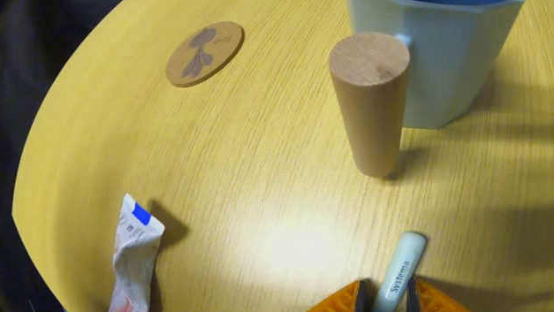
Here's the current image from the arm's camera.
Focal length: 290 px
Please verify whether the lens is less than 500 millimetres from the spot at pixel 231,46. Answer yes or no.
=> yes
Please verify whether the lens is less than 70 millimetres from the spot at pixel 459,263. Answer yes or no.
=> no
Please verify whether the lens is less than 290 millimetres from the spot at pixel 369,178. Answer yes or no.
=> yes
Please verify whether the lens is less than 310 millimetres from the spot at pixel 358,217. Answer yes or no.
=> yes
Please verify whether the lens is less than 200 millimetres from the spot at pixel 368,14. Answer yes or no.
=> yes
